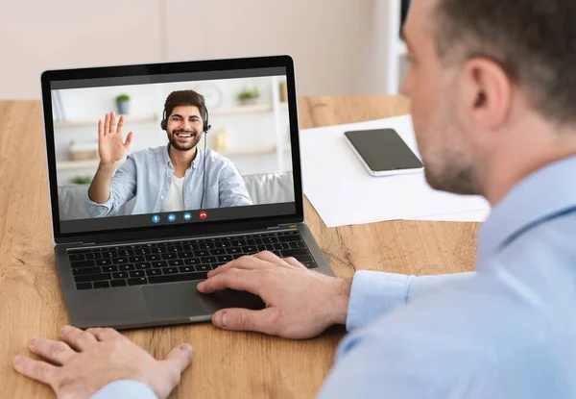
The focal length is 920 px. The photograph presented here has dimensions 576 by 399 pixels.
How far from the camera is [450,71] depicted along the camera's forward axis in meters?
0.88

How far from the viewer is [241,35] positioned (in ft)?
11.5

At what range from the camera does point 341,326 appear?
4.02 feet

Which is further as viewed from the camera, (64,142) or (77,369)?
(64,142)

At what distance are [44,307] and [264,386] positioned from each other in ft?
1.15

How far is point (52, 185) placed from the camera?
1371 mm

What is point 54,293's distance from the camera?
1294 millimetres

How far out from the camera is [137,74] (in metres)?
1.40

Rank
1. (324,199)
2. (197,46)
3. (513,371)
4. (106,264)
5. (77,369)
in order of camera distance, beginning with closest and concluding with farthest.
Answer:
(513,371) → (77,369) → (106,264) → (324,199) → (197,46)

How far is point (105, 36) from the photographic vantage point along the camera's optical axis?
11.3ft

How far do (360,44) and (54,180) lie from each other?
2325mm

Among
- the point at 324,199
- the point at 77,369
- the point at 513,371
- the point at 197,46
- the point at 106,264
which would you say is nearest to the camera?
the point at 513,371

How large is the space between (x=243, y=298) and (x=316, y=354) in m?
0.15

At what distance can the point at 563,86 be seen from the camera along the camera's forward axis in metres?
0.82

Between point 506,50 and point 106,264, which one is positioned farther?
point 106,264

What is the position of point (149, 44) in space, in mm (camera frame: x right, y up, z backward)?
(-526, 586, -3471)

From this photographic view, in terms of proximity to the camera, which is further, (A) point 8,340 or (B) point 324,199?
(B) point 324,199

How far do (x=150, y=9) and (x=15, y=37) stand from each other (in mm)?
507

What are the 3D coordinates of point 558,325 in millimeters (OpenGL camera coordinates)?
(217, -101, -737)

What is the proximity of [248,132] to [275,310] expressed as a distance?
1.08 ft

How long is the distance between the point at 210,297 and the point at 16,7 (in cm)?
240

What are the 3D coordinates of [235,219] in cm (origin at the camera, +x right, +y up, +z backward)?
(-8, -3, -143)

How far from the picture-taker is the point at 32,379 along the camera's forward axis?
1.11m
